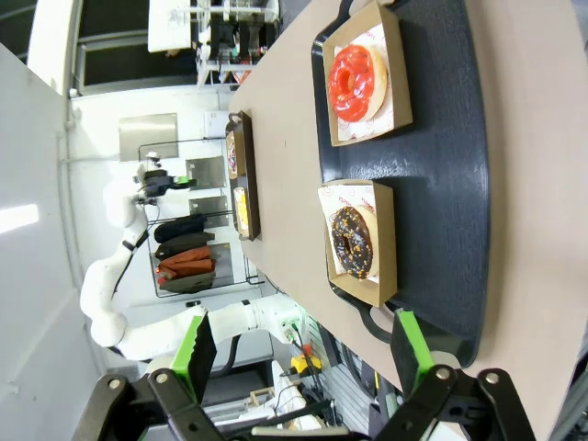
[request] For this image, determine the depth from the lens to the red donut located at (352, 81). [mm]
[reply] I'd say 342 millimetres.
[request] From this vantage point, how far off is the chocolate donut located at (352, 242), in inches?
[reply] It's about 16.2 inches away.
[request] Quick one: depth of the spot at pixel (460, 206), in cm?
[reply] 27.8 centimetres.
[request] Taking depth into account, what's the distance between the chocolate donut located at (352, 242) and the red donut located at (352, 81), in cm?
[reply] Close to 19.3 centimetres.
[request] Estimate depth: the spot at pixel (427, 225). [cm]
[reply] 32.3 centimetres, roughly.
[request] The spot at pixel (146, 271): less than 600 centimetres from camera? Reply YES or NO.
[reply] YES.
